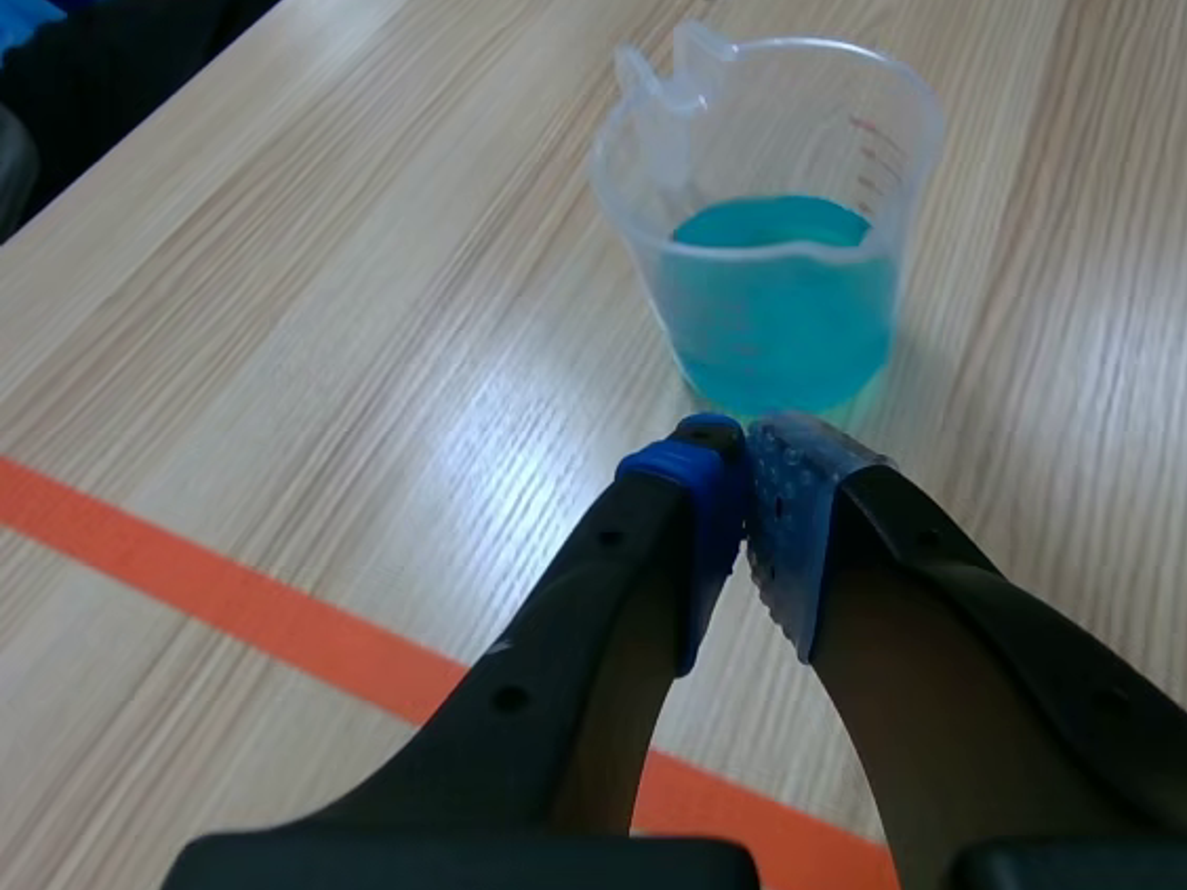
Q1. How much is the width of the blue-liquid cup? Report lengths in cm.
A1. 8.7 cm

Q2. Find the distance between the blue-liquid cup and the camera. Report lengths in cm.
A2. 27.5 cm

